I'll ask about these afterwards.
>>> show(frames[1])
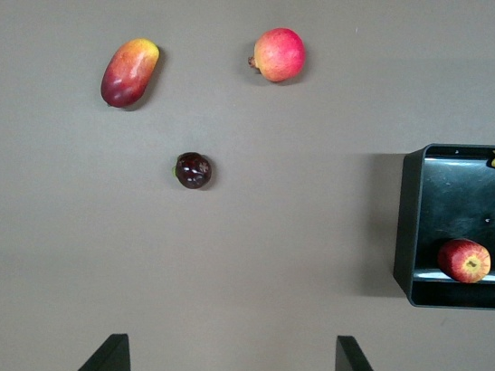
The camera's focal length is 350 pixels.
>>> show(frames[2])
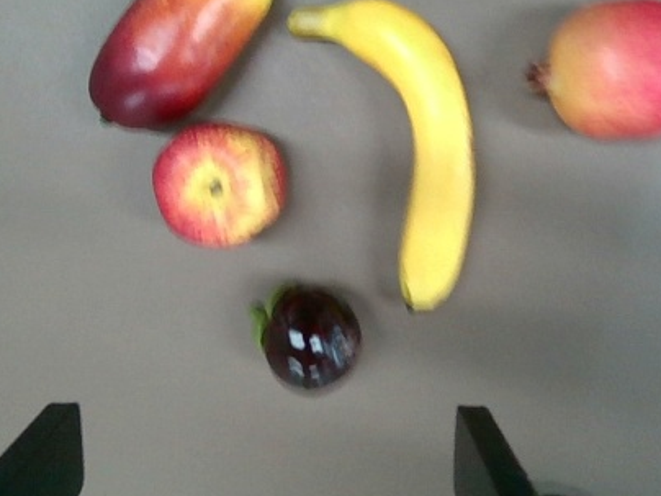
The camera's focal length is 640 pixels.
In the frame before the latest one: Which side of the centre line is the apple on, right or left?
right

